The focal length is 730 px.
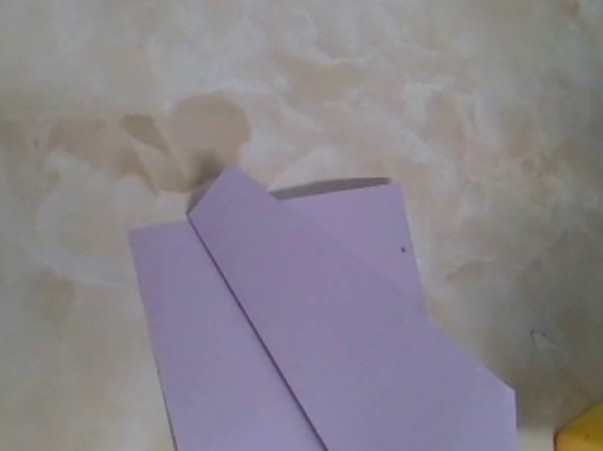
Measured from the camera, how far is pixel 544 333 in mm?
284

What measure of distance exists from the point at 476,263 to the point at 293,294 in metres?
0.092

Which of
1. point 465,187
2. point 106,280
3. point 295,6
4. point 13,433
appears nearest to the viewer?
point 13,433

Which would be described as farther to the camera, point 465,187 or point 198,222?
point 465,187

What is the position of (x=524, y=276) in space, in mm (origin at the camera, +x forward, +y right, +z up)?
(282, 82, -19)

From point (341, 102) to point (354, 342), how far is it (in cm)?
7.7

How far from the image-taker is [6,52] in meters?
0.163

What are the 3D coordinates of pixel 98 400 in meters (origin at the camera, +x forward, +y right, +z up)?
(0.164, -0.047, -0.041)

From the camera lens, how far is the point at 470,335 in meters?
0.256

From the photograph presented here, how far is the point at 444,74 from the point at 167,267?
0.138 metres

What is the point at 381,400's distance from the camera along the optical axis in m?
0.199

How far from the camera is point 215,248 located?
0.624 feet

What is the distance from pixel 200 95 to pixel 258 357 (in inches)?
2.87

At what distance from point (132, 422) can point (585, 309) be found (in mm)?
205

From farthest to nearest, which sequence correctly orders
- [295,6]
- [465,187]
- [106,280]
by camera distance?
[465,187]
[295,6]
[106,280]

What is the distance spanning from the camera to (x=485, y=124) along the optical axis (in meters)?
0.281

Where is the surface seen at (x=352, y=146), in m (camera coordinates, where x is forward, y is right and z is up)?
(0.233, 0.015, 0.024)

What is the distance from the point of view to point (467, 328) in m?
0.255

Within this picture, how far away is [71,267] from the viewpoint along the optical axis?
16.5cm

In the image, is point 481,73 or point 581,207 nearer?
point 481,73

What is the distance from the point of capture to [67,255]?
0.540 feet

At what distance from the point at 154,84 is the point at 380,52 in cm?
9.0

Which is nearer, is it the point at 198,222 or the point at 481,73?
the point at 198,222
